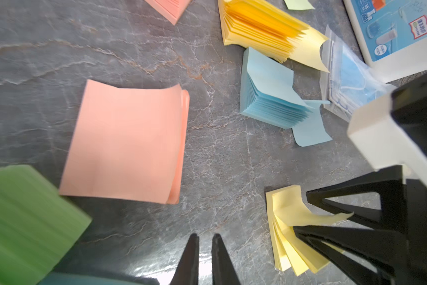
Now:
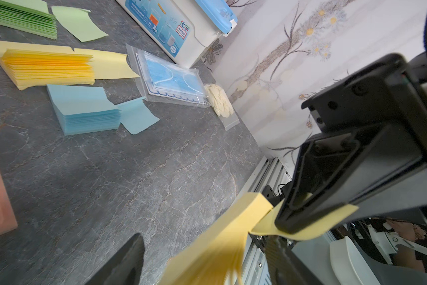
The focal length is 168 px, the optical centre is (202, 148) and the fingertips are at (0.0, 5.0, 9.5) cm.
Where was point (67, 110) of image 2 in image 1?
[260, 86]
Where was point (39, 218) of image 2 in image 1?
[189, 199]
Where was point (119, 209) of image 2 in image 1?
[254, 236]
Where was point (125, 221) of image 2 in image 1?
[254, 256]
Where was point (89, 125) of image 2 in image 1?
[267, 112]
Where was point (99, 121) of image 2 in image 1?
[278, 113]
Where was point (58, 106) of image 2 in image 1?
[251, 76]
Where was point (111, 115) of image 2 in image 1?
[295, 112]
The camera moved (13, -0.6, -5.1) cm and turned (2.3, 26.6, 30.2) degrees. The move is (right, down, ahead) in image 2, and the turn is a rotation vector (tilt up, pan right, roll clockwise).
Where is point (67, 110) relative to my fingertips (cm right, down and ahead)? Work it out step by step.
Match in image 1: (260, 86)
Lens distortion: small
Without the rotation = (260, 86) rotated by (-2.3, -26.6, -30.2) degrees = (147, 94)
Disparity in x = 147 − 67 = 80 px
Pixels from centre = 147 − 202 = -55 px
Depth = (focal length × move right − pixels from centre × move ahead) ÷ disparity = (168 × 13 − (-55) × (-5.1)) ÷ 80 = (2184 − 280.5) ÷ 80 = 1903.5 ÷ 80 = 23.8 cm
Right of the camera ≈ -19.2 cm
Down from the camera ≈ -5.0 cm
From the fingertips = (right, down, depth) − fingertips = (-19.2, -5.0, 23.8) − (0.0, 5.0, 9.5) = (-19.2, -10.0, 14.3) cm
Would the fingertips close on that exact spot? no
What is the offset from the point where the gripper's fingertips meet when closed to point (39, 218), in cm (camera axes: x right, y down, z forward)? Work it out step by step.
Match in image 1: (189, 199)
Lens distortion: small
Without the rotation = (189, 199) rotated by (-2.3, -26.6, -30.2) degrees = (140, 234)
Disparity in x = 140 − 39 = 101 px
Pixels from centre = 140 − 202 = -62 px
Depth = (focal length × move right − pixels from centre × move ahead) ÷ disparity = (168 × 13 − (-62) × (-5.1)) ÷ 101 = (2184 − 316.2) ÷ 101 = 1867.8 ÷ 101 = 18.5 cm
Right of the camera ≈ -18.1 cm
Down from the camera ≈ 7.2 cm
From the fingertips = (right, down, depth) − fingertips = (-18.1, 7.2, 18.5) − (0.0, 5.0, 9.5) = (-18.1, 2.2, 9.0) cm
Would the fingertips close on that exact spot? no
